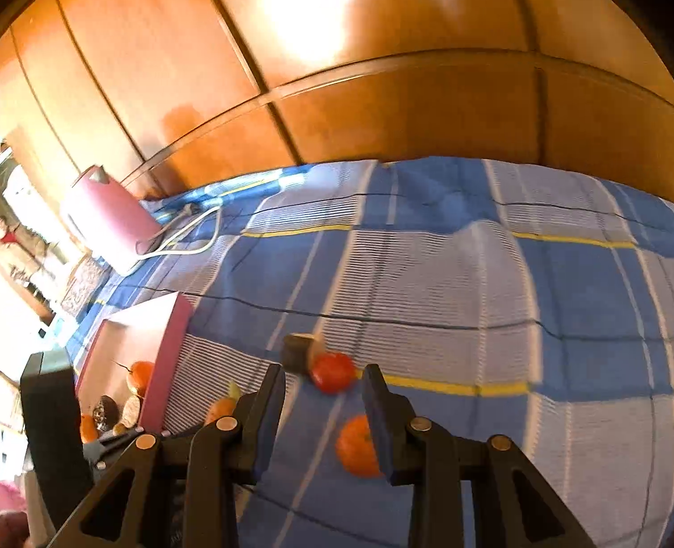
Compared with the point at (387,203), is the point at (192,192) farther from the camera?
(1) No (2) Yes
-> 2
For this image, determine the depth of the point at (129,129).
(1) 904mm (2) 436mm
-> 2
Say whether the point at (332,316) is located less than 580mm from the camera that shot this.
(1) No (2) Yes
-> 2
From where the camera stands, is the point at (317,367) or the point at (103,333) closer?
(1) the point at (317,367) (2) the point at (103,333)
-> 1
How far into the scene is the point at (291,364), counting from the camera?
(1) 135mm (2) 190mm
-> 2
